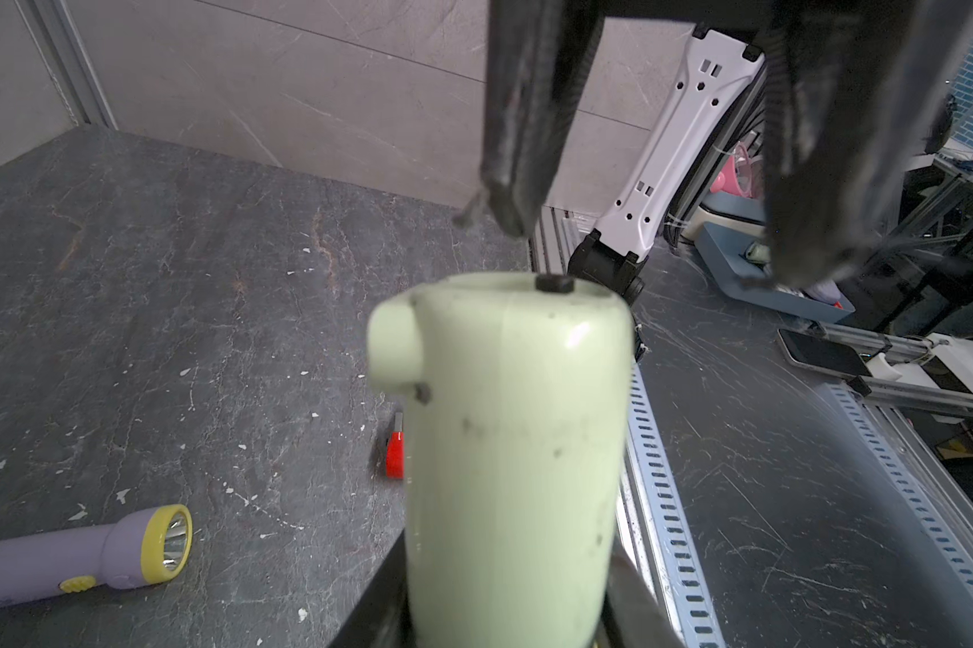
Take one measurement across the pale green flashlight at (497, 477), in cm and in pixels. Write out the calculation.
True size ~ 3.6 cm
Edges: (404, 477), (619, 477)
Apparent size = 619 - 404 = 215 px
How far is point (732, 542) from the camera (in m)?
0.398
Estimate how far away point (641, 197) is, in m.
0.383
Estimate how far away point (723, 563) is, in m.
0.381
